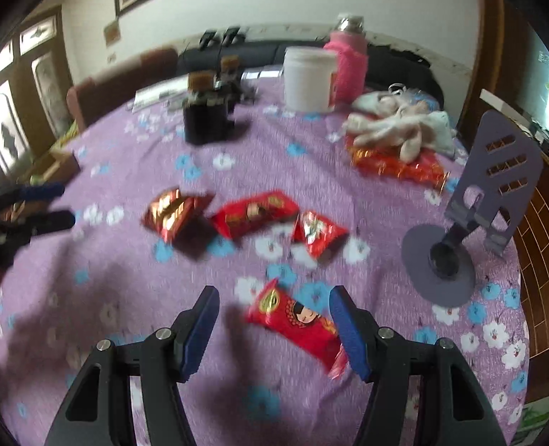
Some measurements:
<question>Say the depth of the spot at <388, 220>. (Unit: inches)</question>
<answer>Approx. 6.7 in</answer>
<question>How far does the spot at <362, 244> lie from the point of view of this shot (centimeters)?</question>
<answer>Approx. 13.7 cm</answer>
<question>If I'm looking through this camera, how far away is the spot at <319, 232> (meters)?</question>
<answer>Approx. 0.143 m</answer>
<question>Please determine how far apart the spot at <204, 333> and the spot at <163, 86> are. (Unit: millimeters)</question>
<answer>Approx. 732 mm</answer>
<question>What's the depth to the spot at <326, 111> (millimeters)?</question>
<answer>Approx. 312 mm</answer>
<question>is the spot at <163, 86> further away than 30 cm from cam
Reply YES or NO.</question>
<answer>YES</answer>
